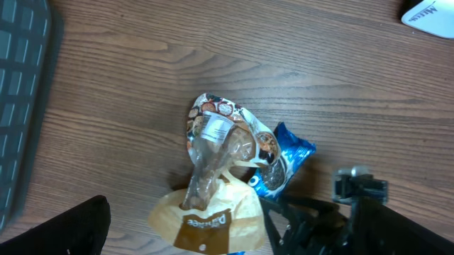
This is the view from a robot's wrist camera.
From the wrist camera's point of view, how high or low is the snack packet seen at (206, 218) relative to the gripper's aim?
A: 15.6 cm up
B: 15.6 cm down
B
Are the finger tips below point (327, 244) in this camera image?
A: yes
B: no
B
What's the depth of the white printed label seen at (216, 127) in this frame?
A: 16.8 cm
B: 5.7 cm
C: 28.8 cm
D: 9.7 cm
C
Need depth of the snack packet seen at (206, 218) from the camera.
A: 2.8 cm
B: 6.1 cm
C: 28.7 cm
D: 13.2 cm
C
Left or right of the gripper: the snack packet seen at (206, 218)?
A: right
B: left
B
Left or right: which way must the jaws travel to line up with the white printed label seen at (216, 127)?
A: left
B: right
A
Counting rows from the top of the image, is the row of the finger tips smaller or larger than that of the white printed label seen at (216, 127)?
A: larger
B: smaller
A
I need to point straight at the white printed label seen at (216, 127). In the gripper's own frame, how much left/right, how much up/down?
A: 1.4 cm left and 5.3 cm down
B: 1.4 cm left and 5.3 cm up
A
